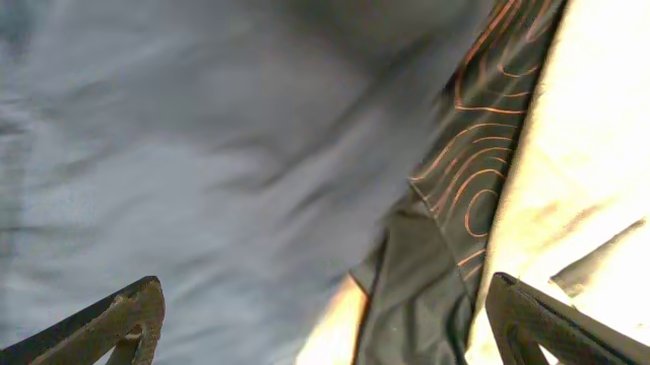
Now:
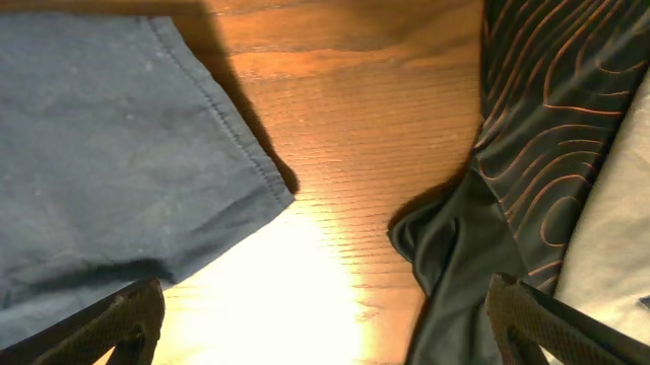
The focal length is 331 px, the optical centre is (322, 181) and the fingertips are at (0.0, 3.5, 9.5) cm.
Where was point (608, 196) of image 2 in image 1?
[518, 186]
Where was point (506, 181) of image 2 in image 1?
[429, 180]
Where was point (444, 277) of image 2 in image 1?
[380, 275]
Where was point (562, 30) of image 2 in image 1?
[467, 40]
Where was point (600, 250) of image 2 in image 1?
[516, 237]
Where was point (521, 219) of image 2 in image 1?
[446, 213]
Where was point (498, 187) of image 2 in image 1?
[422, 185]
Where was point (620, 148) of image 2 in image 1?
[524, 142]
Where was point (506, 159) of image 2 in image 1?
[428, 160]
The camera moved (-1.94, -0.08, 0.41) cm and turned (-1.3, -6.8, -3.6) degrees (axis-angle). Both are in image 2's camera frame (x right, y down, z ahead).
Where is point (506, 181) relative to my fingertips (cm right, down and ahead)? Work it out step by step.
Same point in image 1: (429, 180)
Lens distortion: small
Corrected for the turn = (429, 180) rotated by (1.3, 6.8, 3.6) degrees = (474, 181)
Shift in x = 474 - 506 = -32 px
Pixels from centre = 474 - 322 = 152 px
Depth = (focal length * move right - pixels from centre * move ahead) / shift = (331 * (-1.94) - 152 * 0.41) / (-32) = (-642.14 - 62.32) / (-32) = -704.46 / (-32) = 22.0 cm
Right of the camera ≈ 12.4 cm
Down from the camera ≈ 0.1 cm
Offset = (right, down, depth) - fingertips = (12.4, 0.1, 22.0) - (0.0, 3.5, 9.5) = (12.4, -3.4, 12.5) cm
Would the fingertips close on that exact spot? no
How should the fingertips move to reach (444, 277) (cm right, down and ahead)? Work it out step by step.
Same point in image 1: (380, 275)
Lens distortion: small
Corrected for the turn = (380, 275) rotated by (1.3, 6.8, 3.6) degrees = (415, 274)
Shift in x = 415 - 444 = -29 px
Pixels from centre = 415 - 322 = 93 px
Depth = (focal length * move right - pixels from centre * move ahead) / shift = (331 * (-1.94) - 93 * 0.41) / (-29) = (-642.14 - 38.13) / (-29) = -680.27 / (-29) = 23.5 cm
Right of the camera = (x - centre x) * depth / focal length = (444 - 322) * 23.5 / 331 = 8.7 cm
Down from the camera = (y - centre y) * depth / focal length = (277 - 181) * 23.5 / 331 = 6.8 cm
Offset = (right, down, depth) - fingertips = (8.7, 6.8, 23.5) - (0.0, 3.5, 9.5) = (8.7, 3.3, 14.0) cm
Would the fingertips close on that exact spot? no
